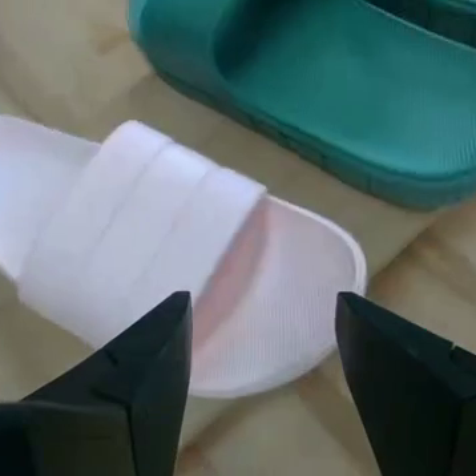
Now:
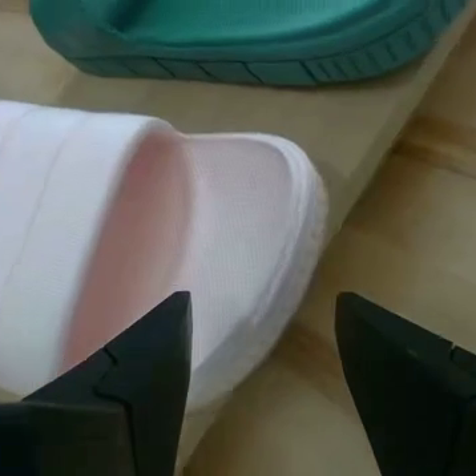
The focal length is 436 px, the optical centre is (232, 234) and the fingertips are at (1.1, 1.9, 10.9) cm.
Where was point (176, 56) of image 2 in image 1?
[272, 125]
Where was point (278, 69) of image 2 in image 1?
[346, 170]
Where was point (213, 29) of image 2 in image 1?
[311, 125]
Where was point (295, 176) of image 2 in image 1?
[358, 272]
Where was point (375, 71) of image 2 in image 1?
[412, 203]
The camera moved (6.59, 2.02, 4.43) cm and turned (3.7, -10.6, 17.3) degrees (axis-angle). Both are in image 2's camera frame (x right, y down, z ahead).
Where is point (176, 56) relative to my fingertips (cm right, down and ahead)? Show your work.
In image 1: (272, 125)
Lens distortion: small
Corrected for the turn = (272, 125) rotated by (-3.7, 10.6, -17.3) degrees = (322, 132)
Parallax in x = 322 - 176 = 146 px
Pixels from centre = 322 - 232 = 90 px
Depth = (focal length * move right - pixels from centre * move ahead) / parallax = (436 * 6.59 - 90 * 4.43) / 146 = (2873.24 - 398.7) / 146 = 2474.54 / 146 = 16.9 cm
Right of the camera = (x - centre x) * depth / focal length = (176 - 232) * 16.9 / 436 = -2.2 cm
Down from the camera = (y - centre y) * depth / focal length = (56 - 234) * 16.9 / 436 = -6.9 cm
From the fingertips = (right, down, depth) - fingertips = (-2.2, -6.9, 16.9) - (1.1, 1.9, 10.9) = (-3.3, -8.8, 6.0) cm
Is that point where the fingertips would close? no
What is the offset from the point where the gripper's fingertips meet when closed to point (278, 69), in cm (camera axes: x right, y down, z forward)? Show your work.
In image 1: (346, 170)
Lens distortion: small
Corrected for the turn = (346, 170) rotated by (-3.7, 10.6, -17.3) degrees = (413, 150)
Parallax in x = 413 - 278 = 135 px
Pixels from centre = 413 - 232 = 181 px
Depth = (focal length * move right - pixels from centre * move ahead) / parallax = (436 * 6.59 - 181 * 4.43) / 135 = (2873.24 - 801.83) / 135 = 2071.41 / 135 = 15.3 cm
Right of the camera = (x - centre x) * depth / focal length = (278 - 232) * 15.3 / 436 = 1.6 cm
Down from the camera = (y - centre y) * depth / focal length = (69 - 234) * 15.3 / 436 = -5.8 cm
From the fingertips = (right, down, depth) - fingertips = (1.6, -5.8, 15.3) - (1.1, 1.9, 10.9) = (0.5, -7.7, 4.4) cm
Is that point where the fingertips would close? no
